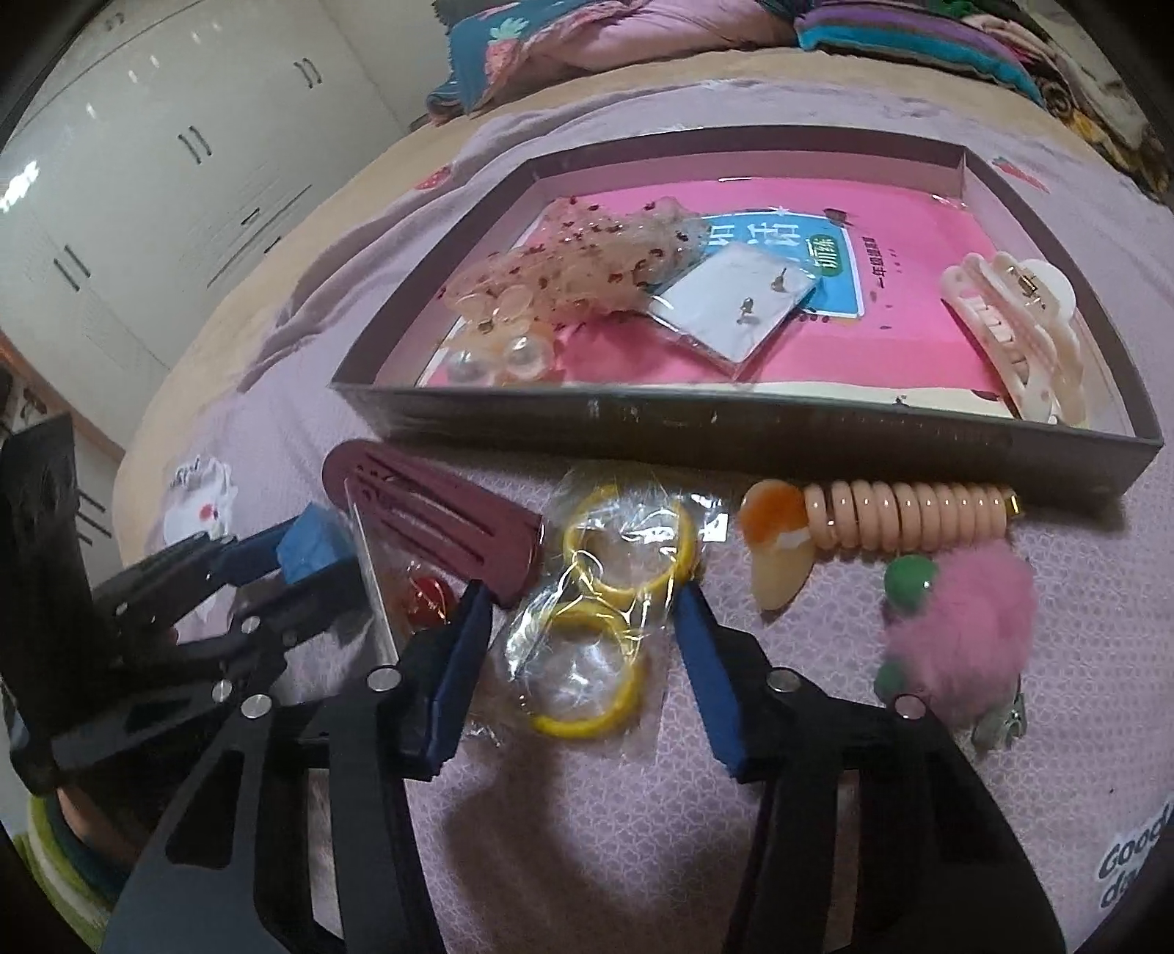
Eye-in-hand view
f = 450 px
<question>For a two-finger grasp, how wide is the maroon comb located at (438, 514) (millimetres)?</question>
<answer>30 millimetres.</answer>
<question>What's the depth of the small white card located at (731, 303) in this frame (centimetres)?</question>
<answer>14.6 centimetres.</answer>
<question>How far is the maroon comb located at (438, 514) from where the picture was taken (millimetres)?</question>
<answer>141 millimetres.</answer>
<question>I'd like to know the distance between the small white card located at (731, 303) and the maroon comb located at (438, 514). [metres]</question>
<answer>0.125 metres.</answer>
